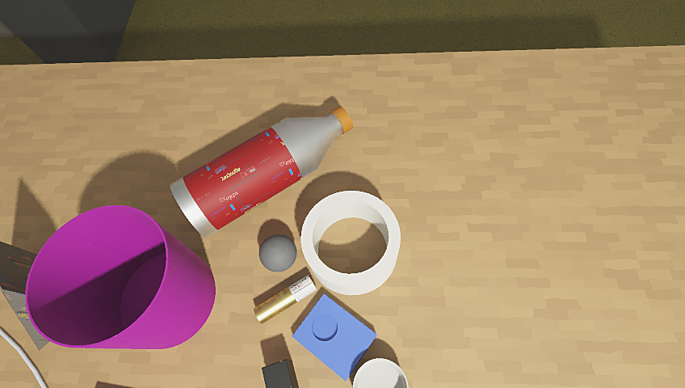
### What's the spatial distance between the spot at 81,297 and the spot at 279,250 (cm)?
18.7 cm

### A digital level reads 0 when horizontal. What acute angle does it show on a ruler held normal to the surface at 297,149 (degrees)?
54 degrees

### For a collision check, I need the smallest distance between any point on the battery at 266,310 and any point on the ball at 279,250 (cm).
1.6 cm

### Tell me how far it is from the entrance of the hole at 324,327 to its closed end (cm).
0.4 cm

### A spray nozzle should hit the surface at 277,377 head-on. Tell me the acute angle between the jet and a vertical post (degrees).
0 degrees

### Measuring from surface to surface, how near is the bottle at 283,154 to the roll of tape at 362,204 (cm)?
4.5 cm

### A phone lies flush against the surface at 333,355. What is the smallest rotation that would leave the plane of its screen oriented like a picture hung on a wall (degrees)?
90 degrees

